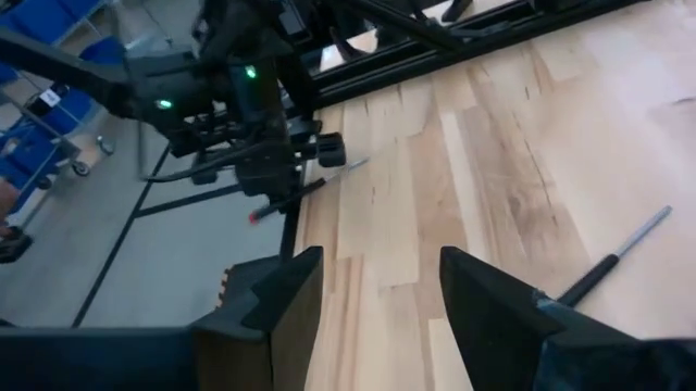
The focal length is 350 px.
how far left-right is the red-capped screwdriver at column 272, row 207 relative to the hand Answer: 4.2 inches left
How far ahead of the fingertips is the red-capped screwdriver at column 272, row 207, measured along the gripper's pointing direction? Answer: 12.0 inches
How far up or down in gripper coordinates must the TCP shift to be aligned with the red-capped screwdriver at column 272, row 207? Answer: 4.3 inches down
